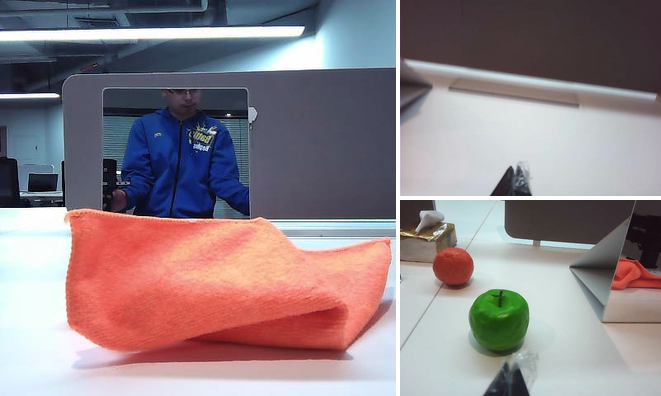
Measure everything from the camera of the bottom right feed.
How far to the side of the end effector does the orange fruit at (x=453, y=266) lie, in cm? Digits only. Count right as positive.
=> -13.1
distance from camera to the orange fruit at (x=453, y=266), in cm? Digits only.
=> 36.3
